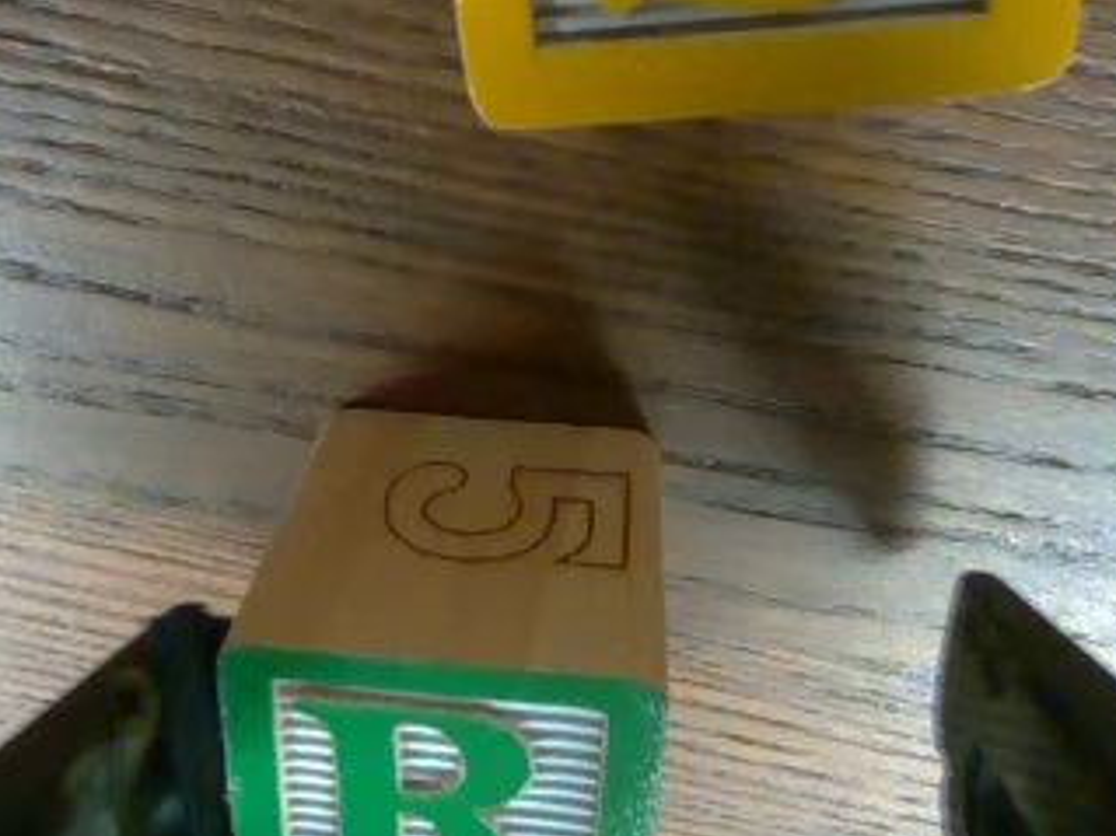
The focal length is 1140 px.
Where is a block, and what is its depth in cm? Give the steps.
Position in the image: (449, 648)
Edge pixels: (225, 650), (662, 650)
Size in the image = 662 - 225 = 437 px
Physical size ≈ 2.9 cm
Depth = focal length · physical size / size in the image = 1140 · 2.9 / 437 = 7.6 cm
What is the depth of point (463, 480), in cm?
9.2
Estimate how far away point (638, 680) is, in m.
0.074
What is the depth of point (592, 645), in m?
0.077
